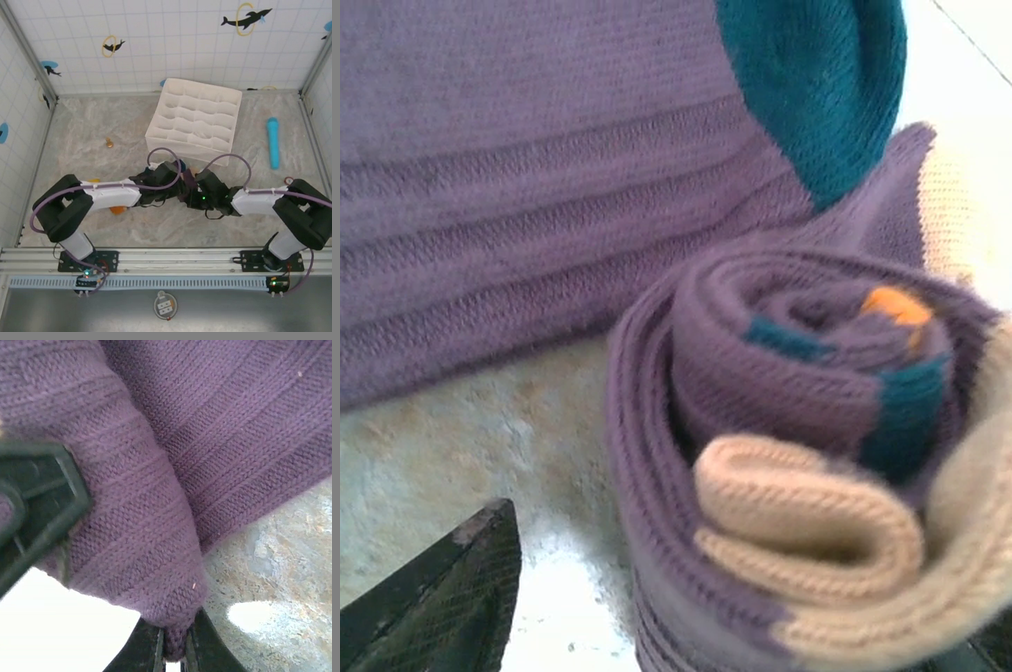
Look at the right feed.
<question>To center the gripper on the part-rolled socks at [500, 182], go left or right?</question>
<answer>Left.</answer>
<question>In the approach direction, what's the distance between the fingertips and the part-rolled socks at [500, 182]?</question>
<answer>About 3.5 centimetres.</answer>
